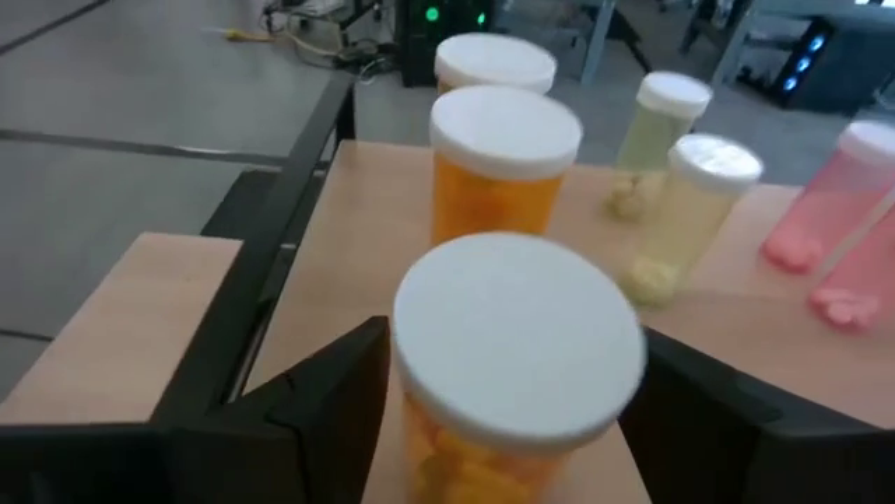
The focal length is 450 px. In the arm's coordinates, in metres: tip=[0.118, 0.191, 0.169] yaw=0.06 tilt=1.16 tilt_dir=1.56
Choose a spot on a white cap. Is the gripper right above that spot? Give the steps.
White cap: pixel (520, 347)
Where the gripper would land: (494, 335)
Gap right in the image ≈ -0.002 m
Gap up in the image ≈ -0.021 m
Image right, in the arm's axes = (cos(yaw), sin(yaw)) = (cos(0.06), sin(0.06)) = (0.998, 0.060)
Image up, in the arm's axes = (-sin(yaw), cos(yaw)) = (-0.060, 0.998)
Move = gap right · image right + gap up · image up = -0.002 · (0.998, 0.060) + (-0.021) · (-0.060, 0.998) = (-0.001, -0.021) m
New position = tip + move = (0.118, 0.191) + (-0.001, -0.021) = (0.117, 0.170) m
Distance to move = √((-0.001)² + (-0.021)²) = 0.021 m
Lined up (within 0.02 m)? 0.021 ≥ 0.02, so no
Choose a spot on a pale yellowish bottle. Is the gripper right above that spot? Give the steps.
Pale yellowish bottle: pixel (716, 168)
Where the gripper would land: (494, 335)
Gap right in the image ≈ 0.068 m
Gap up in the image ≈ 0.051 m
Image right, in the arm's axes = (cos(yaw), sin(yaw)) = (cos(0.06), sin(0.06)) = (0.998, 0.060)
Image up, in the arm's axes = (-sin(yaw), cos(yaw)) = (-0.060, 0.998)
Move = gap right · image right + gap up · image up = 0.068 · (0.998, 0.060) + 0.051 · (-0.060, 0.998) = (0.065, 0.055) m
New position = tip + move = (0.118, 0.191) + (0.065, 0.055) = (0.183, 0.246) m
Distance to move = √(0.065² + 0.055²) = 0.085 m
Lined up (within 0.02 m)? 0.085 ≥ 0.02, so no
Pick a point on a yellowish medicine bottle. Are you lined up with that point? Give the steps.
Yellowish medicine bottle: pixel (480, 58)
Where the gripper would land: (494, 335)
Gap right in the image ≈ -0.003 m
Gap up in the image ≈ 0.106 m
Image right, in the arm's axes = (cos(yaw), sin(yaw)) = (cos(0.06), sin(0.06)) = (0.998, 0.060)
Image up, in the arm's axes = (-sin(yaw), cos(yaw)) = (-0.060, 0.998)
Move = gap right · image right + gap up · image up = -0.003 · (0.998, 0.060) + 0.106 · (-0.060, 0.998) = (-0.009, 0.106) m
New position = tip + move = (0.118, 0.191) + (-0.009, 0.106) = (0.109, 0.297) m
Distance to move = √((-0.009)² + 0.106²) = 0.106 m
Lined up (within 0.02 m)? 0.106 ≥ 0.02, so no
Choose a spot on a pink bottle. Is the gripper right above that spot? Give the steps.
Pink bottle: pixel (834, 203)
Where the gripper would land: (494, 335)
Gap right in the image ≈ 0.140 m
Gap up in the image ≈ 0.073 m
Image right, in the arm's axes = (cos(yaw), sin(yaw)) = (cos(0.06), sin(0.06)) = (0.998, 0.060)
Image up, in the arm's axes = (-sin(yaw), cos(yaw)) = (-0.060, 0.998)
Move = gap right · image right + gap up · image up = 0.140 · (0.998, 0.060) + 0.073 · (-0.060, 0.998) = (0.135, 0.081) m
New position = tip + move = (0.118, 0.191) + (0.135, 0.081) = (0.253, 0.272) m
Distance to move = √(0.135² + 0.081²) = 0.157 m
Lined up (within 0.02 m)? 0.157 ≥ 0.02, so no
